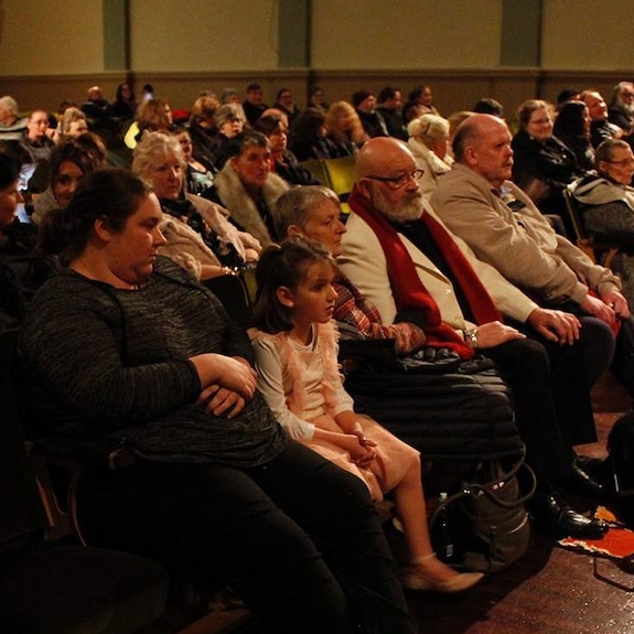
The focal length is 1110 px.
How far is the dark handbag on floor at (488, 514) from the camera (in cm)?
296.5
